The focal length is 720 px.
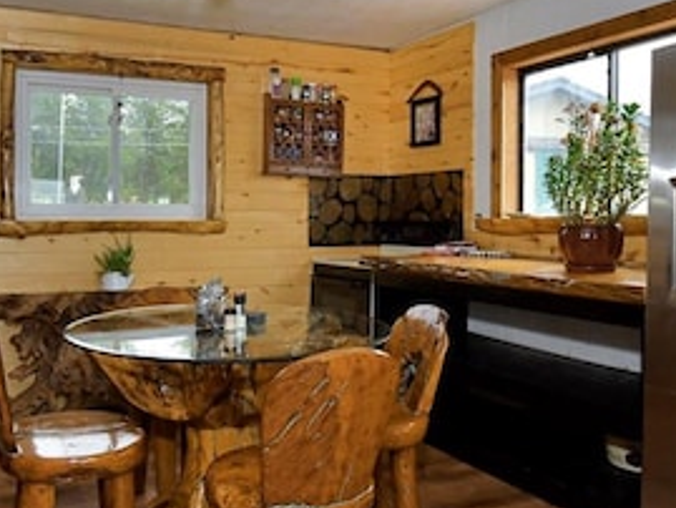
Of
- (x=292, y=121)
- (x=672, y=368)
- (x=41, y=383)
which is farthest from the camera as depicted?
(x=292, y=121)

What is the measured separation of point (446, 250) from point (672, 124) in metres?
2.04

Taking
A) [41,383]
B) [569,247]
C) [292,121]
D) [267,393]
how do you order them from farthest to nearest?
[292,121]
[41,383]
[569,247]
[267,393]

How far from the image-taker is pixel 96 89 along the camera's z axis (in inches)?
170

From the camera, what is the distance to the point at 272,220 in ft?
16.2

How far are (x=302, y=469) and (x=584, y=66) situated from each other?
10.1 ft

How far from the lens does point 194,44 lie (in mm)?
4580

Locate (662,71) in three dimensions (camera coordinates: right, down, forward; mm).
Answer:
(1057, -611, 2601)

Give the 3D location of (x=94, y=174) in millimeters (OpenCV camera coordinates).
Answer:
(-1546, -500, 4324)

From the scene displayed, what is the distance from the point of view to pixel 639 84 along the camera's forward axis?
12.4 feet

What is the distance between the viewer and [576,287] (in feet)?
9.84

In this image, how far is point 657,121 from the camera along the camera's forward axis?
261cm

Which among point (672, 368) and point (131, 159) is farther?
point (131, 159)

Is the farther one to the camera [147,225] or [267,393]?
[147,225]

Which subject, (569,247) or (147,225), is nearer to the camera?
(569,247)

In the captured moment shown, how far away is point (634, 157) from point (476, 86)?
141 centimetres

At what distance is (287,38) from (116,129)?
4.39 ft

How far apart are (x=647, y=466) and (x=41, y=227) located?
328 cm

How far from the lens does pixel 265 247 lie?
4.92 meters

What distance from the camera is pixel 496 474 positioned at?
11.8 ft

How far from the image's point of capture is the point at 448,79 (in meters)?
4.81

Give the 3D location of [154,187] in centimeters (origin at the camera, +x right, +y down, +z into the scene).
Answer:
(-121, -44, 454)

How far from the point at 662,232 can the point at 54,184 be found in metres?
3.27
